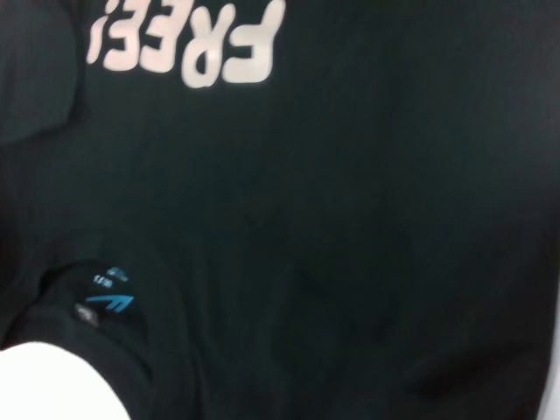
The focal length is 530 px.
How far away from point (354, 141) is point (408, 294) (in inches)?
3.02

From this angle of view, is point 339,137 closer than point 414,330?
No

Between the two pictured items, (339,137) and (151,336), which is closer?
(339,137)

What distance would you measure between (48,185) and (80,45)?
10.9 centimetres

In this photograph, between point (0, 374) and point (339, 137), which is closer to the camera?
point (339, 137)

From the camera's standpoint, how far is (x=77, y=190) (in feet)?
1.235

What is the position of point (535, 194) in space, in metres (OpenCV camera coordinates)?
(0.096, -0.006, 0.206)

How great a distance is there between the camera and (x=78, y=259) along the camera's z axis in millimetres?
364

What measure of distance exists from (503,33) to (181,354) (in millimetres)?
225

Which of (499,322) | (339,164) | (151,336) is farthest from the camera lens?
(151,336)

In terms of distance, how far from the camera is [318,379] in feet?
0.811

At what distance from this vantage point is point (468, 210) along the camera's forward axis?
8.62 inches

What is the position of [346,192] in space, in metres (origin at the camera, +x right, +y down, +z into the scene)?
(0.029, -0.009, 0.253)

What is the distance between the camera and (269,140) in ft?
0.935

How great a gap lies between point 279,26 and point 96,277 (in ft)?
0.648

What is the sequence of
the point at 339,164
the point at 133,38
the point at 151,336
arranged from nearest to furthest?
the point at 339,164
the point at 151,336
the point at 133,38

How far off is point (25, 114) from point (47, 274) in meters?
0.139

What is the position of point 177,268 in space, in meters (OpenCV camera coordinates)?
(-0.063, 0.033, 0.309)

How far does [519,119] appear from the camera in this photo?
0.213m

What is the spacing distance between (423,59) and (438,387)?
0.141 meters

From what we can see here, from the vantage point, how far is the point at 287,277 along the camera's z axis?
26.5cm

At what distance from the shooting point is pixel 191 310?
29.8 cm

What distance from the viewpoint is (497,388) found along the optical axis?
205 millimetres
